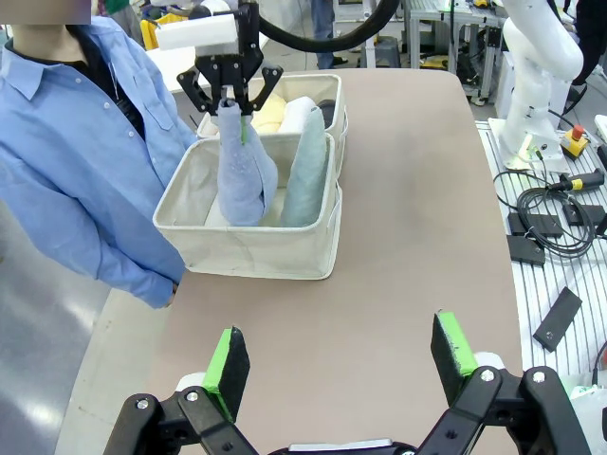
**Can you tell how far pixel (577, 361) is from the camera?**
roughly 50.8 cm

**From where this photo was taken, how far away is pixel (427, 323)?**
roughly 49.6 cm

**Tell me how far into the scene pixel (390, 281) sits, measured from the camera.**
roughly 55.1 cm

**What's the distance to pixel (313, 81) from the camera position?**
roughly 73.4 cm

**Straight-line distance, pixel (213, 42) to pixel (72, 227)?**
roughly 50.2 cm

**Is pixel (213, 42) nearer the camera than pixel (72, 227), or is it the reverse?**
pixel (213, 42)

